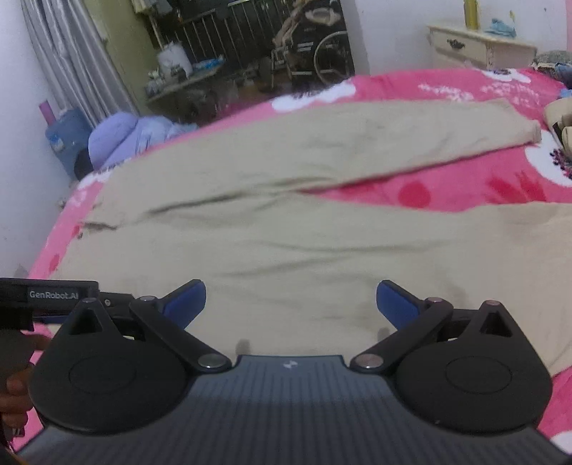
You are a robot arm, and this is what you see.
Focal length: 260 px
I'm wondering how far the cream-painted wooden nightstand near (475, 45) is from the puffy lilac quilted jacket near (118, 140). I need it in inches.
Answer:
approximately 63.4 in
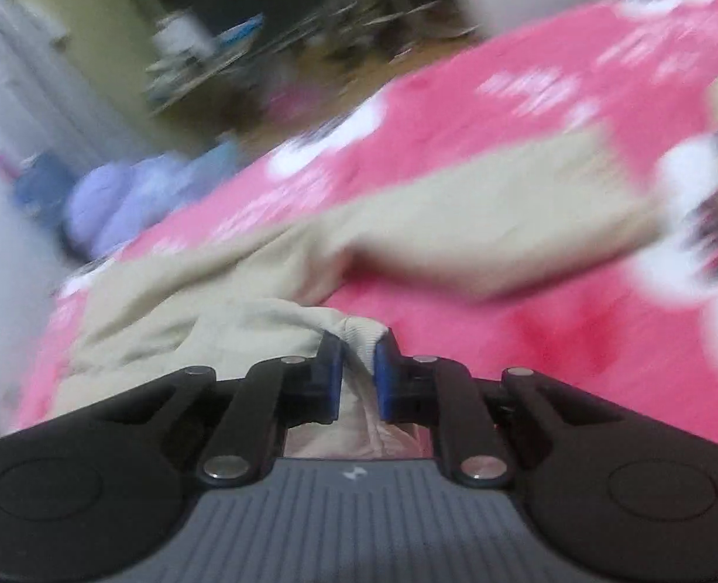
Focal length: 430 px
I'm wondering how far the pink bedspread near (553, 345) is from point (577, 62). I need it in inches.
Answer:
approximately 14.3 in
